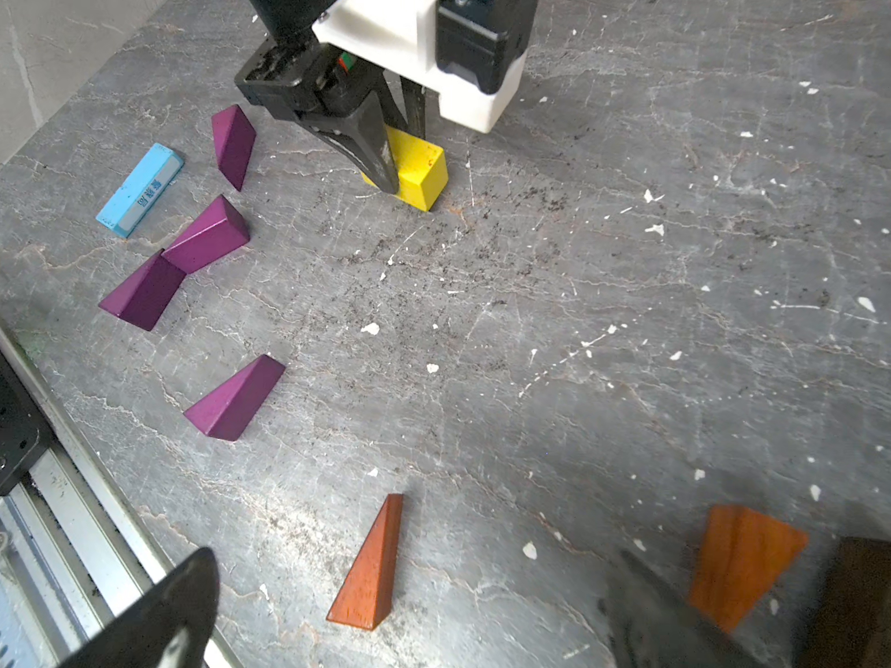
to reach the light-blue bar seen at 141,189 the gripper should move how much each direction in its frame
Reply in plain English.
9.8 in to the left, 1.9 in up and 11.9 in forward from the fingertips.

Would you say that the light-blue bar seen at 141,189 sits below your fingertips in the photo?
No.

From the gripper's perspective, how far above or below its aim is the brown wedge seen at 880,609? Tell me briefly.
2.8 in down relative to the gripper axis.

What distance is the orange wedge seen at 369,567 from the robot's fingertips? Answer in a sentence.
It's 4.7 in.

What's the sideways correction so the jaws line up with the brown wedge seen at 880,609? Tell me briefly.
Roughly 7.3 in to the right.

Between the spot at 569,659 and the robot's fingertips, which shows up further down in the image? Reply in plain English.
The spot at 569,659 is further down in the image.

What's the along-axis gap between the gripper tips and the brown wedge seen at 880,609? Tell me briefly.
1.4 in more.

